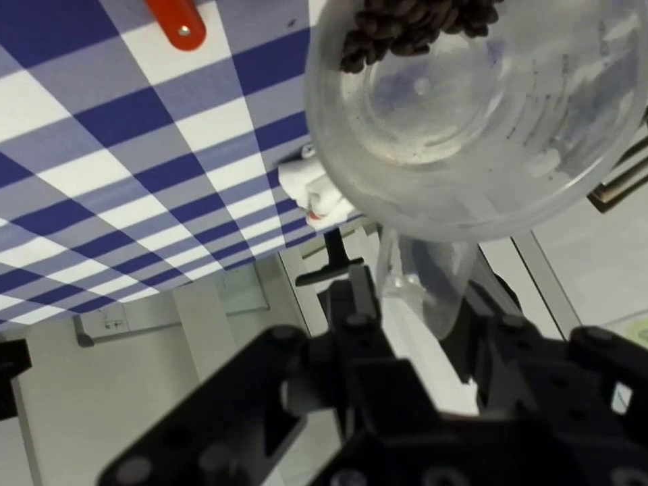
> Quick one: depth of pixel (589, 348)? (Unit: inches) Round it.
Pixel (589, 348) appears at a camera distance of 5 in.
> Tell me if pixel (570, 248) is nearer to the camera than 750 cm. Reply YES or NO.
YES
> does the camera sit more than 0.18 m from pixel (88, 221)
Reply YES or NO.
YES
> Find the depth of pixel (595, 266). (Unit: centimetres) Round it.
The estimated depth of pixel (595, 266) from the camera is 313 cm.
